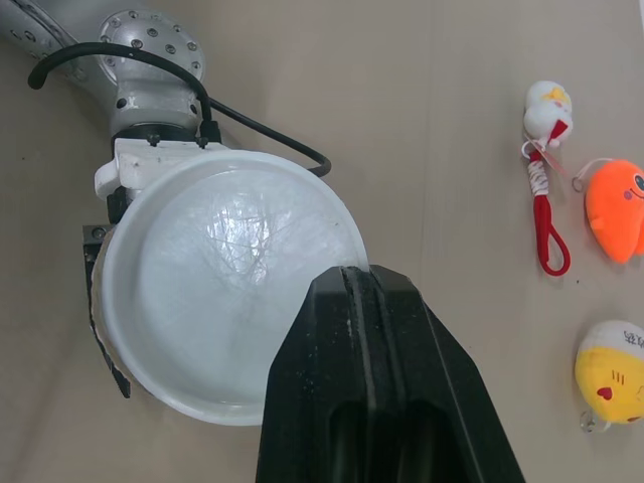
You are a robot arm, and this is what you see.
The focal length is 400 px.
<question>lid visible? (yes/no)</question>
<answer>yes</answer>
